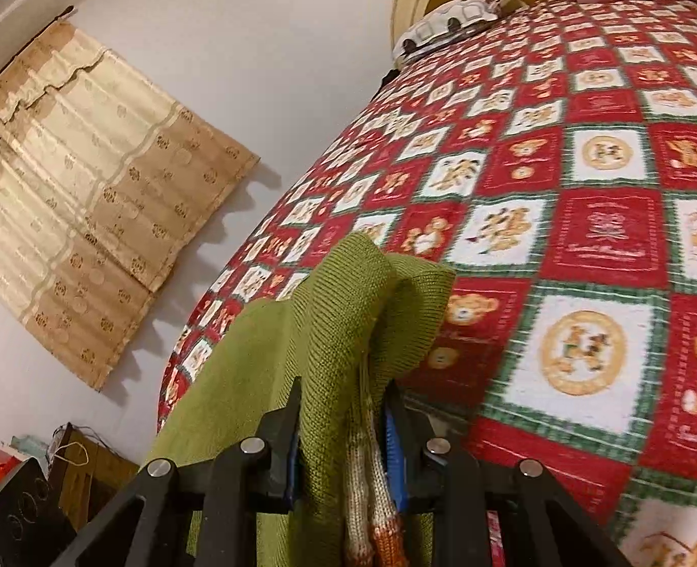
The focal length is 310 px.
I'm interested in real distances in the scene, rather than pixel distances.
Based on this photo, what's the distance between the spot at pixel (x=375, y=218) and the spot at pixel (x=464, y=191)? No need to be exact. Answer: 13 cm
Please determine whether the spot at pixel (x=192, y=274) is closer to the camera than the spot at pixel (x=362, y=261). Reply YES or NO. Answer: NO
Quick one: depth of the spot at pixel (x=375, y=218)? No need to be exact. Answer: 39 cm
